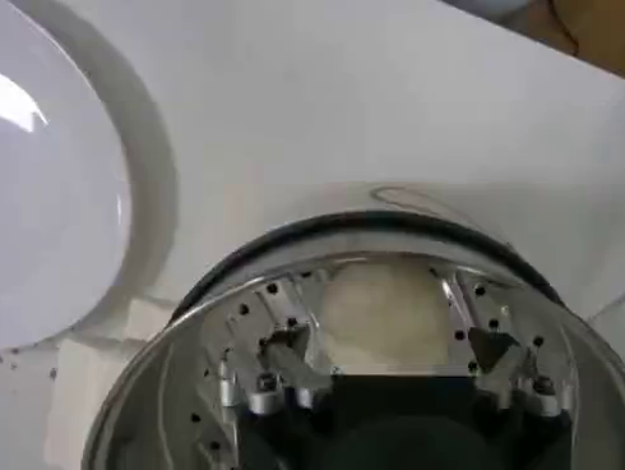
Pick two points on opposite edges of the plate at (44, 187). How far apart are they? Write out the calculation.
Actual size ≈ 26.8 cm
Opposite edges: (44, 32), (44, 337)
Apparent size = 337 - 32 = 305 px
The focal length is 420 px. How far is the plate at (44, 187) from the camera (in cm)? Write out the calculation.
Distance from the camera = focal length * actual size / apparent size = 420 * 26.8 / 305 = 36.9 cm
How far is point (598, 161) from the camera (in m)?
0.411
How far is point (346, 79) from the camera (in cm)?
37.0
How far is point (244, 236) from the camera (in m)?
0.402
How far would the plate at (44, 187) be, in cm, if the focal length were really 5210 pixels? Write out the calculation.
Distance from the camera = focal length * actual size / apparent size = 5210 * 26.8 / 305 = 457.8 cm
